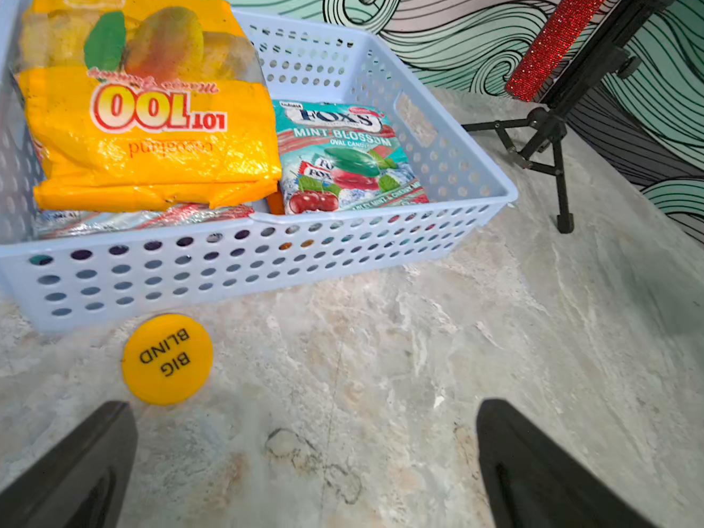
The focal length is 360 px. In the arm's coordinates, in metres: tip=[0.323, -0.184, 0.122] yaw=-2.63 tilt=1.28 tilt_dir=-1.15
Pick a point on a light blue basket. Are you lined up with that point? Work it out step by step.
Light blue basket: pixel (242, 271)
Going straight down, the gripper lands at: (237, 504)
Gap right in the image ≈ -0.016 m
Gap up in the image ≈ 0.103 m
Image right, in the arm's axes = (cos(yaw), sin(yaw)) = (cos(-2.63), sin(-2.63)) = (-0.872, -0.490)
Image up, in the arm's axes = (-sin(yaw), cos(yaw)) = (0.490, -0.872)
Move = gap right · image right + gap up · image up = -0.016 · (-0.872, -0.490) + 0.103 · (0.490, -0.872) = (0.064, -0.082) m
Target = tip + move = (0.323, -0.184) + (0.064, -0.082) = (0.387, -0.266) m
Length of the move = √(0.064² + (-0.082)²) = 0.104 m
Lined up (within 0.02 m)? 0.104 ≥ 0.02, so no
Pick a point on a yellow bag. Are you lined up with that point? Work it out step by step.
Yellow bag: pixel (142, 112)
Going straight down, the gripper lands at: (237, 504)
Gap right in the image ≈ -0.086 m
Gap up in the image ≈ 0.143 m
Image right, in the arm's axes = (cos(yaw), sin(yaw)) = (cos(-2.63), sin(-2.63)) = (-0.872, -0.490)
Image up, in the arm's axes = (-sin(yaw), cos(yaw)) = (0.490, -0.872)
Move = gap right · image right + gap up · image up = -0.086 · (-0.872, -0.490) + 0.143 · (0.490, -0.872) = (0.145, -0.083) m
Target = tip + move = (0.323, -0.184) + (0.145, -0.083) = (0.468, -0.267) m
Length of the move = √(0.145² + (-0.083)²) = 0.167 m
Lined up (within 0.02 m)? 0.167 ≥ 0.02, so no
